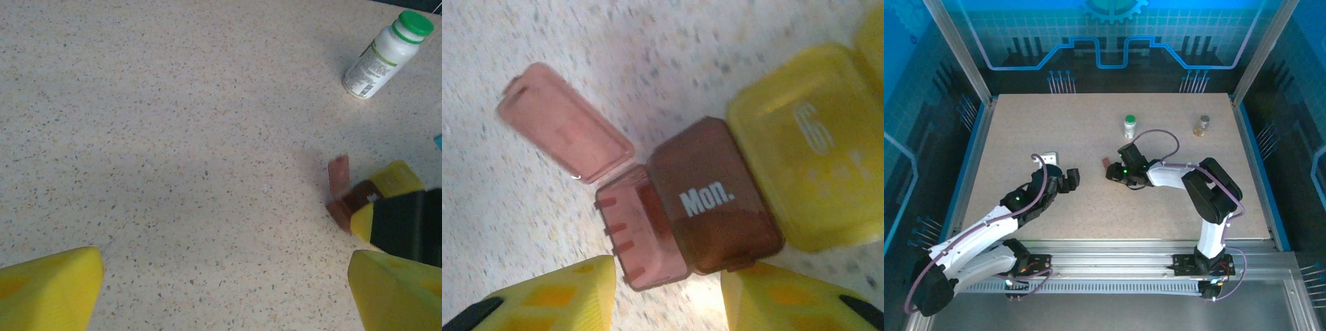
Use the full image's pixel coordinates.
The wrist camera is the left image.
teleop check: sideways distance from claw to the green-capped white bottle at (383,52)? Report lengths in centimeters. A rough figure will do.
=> right: 19 centimeters
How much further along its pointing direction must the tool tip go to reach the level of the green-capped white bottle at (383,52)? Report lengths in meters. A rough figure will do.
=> 0.28 meters
